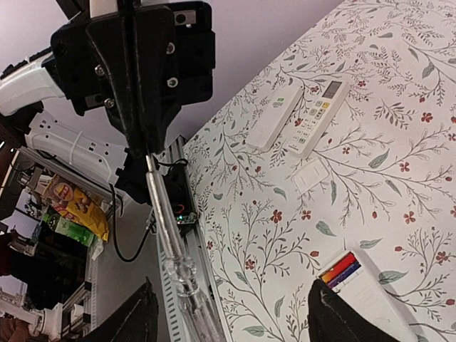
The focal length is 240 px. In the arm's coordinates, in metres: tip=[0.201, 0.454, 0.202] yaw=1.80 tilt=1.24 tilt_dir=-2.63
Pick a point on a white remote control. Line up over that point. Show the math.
White remote control: pixel (268, 127)
Going straight down, the gripper lands at: (348, 308)
Offset right in the image ≈ -0.051 m
Offset up in the image ≈ 0.299 m
Image right, in the arm's axes = (cos(yaw), sin(yaw)) = (cos(1.80), sin(1.80)) = (-0.227, 0.974)
Image up, in the arm's axes = (-sin(yaw), cos(yaw)) = (-0.974, -0.227)
Move = offset right × image right + offset up × image up = -0.051 × (-0.227, 0.974) + 0.299 × (-0.974, -0.227) = (-0.280, -0.118) m
New position = tip + move = (0.201, 0.454) + (-0.280, -0.118) = (-0.079, 0.336) m
Length of the move = √((-0.280)² + (-0.118)²) = 0.304 m
Lined up before the move (within 0.02 m)? 0.304 ≥ 0.02, so no
